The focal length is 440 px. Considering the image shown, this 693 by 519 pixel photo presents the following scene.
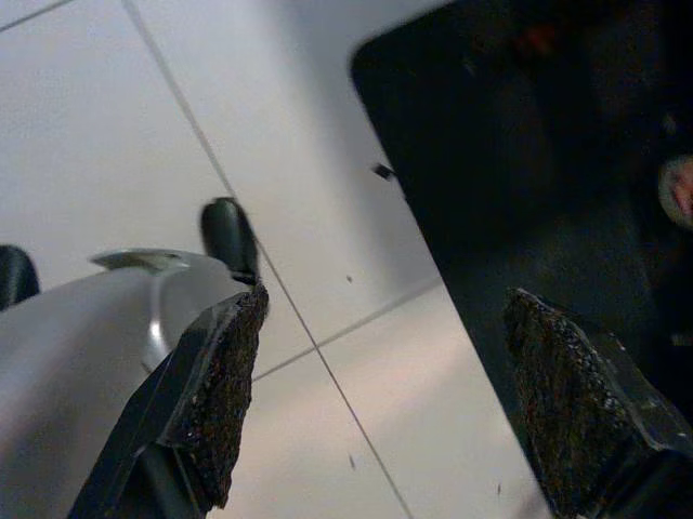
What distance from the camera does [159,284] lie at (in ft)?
0.732

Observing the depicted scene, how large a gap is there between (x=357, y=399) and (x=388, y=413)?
0.179 feet

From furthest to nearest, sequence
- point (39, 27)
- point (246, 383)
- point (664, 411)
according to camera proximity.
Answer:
point (39, 27), point (246, 383), point (664, 411)

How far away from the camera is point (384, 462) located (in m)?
0.691

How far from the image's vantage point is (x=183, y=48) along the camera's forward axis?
0.603m

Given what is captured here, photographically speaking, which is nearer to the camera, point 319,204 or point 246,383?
point 246,383

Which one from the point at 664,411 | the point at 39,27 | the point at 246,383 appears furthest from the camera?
the point at 39,27

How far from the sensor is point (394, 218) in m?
0.665

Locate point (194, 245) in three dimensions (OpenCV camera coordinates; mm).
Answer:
(-213, -10, 611)

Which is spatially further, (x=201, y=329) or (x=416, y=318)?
(x=416, y=318)

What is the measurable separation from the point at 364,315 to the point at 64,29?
1.854 feet

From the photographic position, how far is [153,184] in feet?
1.975

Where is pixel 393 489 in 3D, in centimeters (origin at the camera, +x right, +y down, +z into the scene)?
(7.4, 37.9, 70.1)

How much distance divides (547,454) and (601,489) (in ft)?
0.051

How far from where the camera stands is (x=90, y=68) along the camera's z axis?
58.6 centimetres

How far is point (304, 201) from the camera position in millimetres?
638

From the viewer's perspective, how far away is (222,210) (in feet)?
1.957

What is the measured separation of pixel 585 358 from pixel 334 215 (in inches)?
22.71

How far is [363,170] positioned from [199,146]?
0.767ft

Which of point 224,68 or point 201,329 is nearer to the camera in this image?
point 201,329

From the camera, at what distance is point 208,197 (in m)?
0.614

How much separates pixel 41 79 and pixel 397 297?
57.3 centimetres

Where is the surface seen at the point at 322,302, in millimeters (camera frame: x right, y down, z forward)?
(-37, 73, 655)
